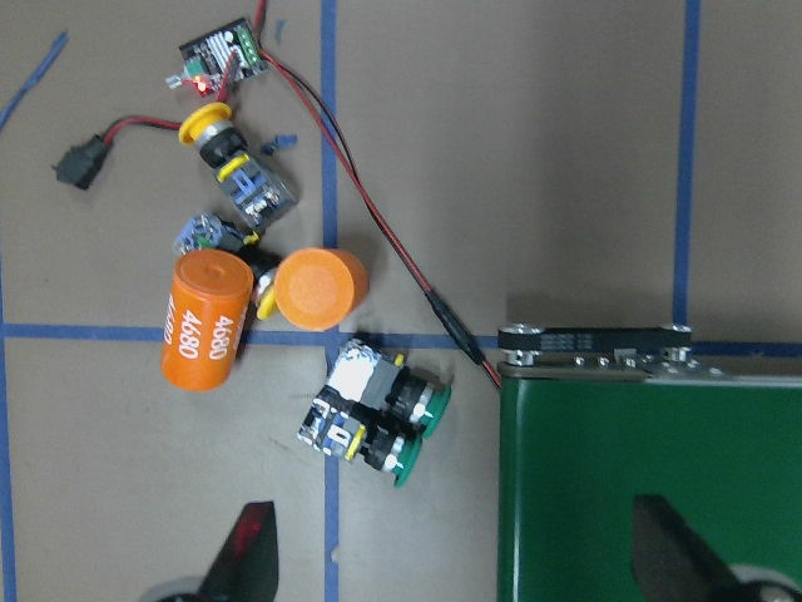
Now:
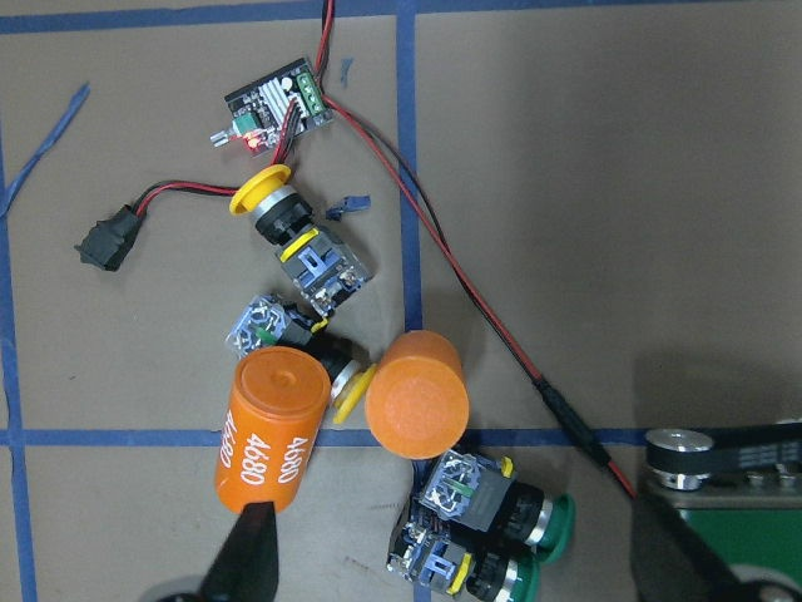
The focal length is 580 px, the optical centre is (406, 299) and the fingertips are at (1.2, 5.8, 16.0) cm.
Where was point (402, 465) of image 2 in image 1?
[317, 361]
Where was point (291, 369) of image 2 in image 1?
[222, 265]
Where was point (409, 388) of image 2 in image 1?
[307, 273]
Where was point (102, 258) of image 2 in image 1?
[74, 177]
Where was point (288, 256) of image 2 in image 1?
[224, 176]
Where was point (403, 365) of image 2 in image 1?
[304, 256]
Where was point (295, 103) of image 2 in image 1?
[235, 53]
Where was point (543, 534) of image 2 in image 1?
[423, 413]
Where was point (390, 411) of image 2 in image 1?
[293, 292]
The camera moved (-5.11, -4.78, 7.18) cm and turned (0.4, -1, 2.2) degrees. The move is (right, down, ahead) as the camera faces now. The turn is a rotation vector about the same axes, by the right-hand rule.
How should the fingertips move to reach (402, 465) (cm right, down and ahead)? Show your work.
Match in image 1: (317, 361)
Lens distortion: small
Corrected for the turn = (317, 361) rotated by (-0.4, 1, -2.2) degrees = (330, 368)
Shift in y = 368 - 465 = -97 px
Pixels from centre = 368 - 299 = 69 px
Depth = (focal length × move down - pixels from centre × move ahead) / shift = (580 × (-4.78) - 69 × 7.18) / (-97) = (-2772.4 - 495.42) / (-97) = -3267.82 / (-97) = 33.7 cm
Right of the camera = (x - centre x) × depth / focal length = (402 - 406) × 33.7 / 580 = -0.2 cm
Down from the camera = (y - centre y) × depth / focal length = (465 - 299) × 33.7 / 580 = 9.6 cm
From the fingertips = (right, down, depth) - fingertips = (-0.2, 9.6, 33.7) - (1.2, 5.8, 16.0) = (-1.4, 3.8, 17.7) cm
Between the fingers? no
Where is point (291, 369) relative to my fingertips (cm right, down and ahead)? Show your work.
Match in image 1: (222, 265)
Lens distortion: small
Corrected for the turn = (222, 265) rotated by (-0.4, 1, -2.2) degrees = (232, 276)
Shift in y = 276 - 369 = -93 px
Pixels from centre = 276 - 299 = -23 px
Depth = (focal length × move down - pixels from centre × move ahead) / shift = (580 × (-4.78) - (-23) × 7.18) / (-93) = (-2772.4 - (-165.14)) / (-93) = -2607.26 / (-93) = 28.0 cm
Right of the camera = (x - centre x) × depth / focal length = (291 - 406) × 28.0 / 580 = -5.6 cm
Down from the camera = (y - centre y) × depth / focal length = (369 - 299) × 28.0 / 580 = 3.4 cm
From the fingertips = (right, down, depth) - fingertips = (-5.6, 3.4, 28.0) - (1.2, 5.8, 16.0) = (-6.8, -2.4, 12.0) cm
Between the fingers? no
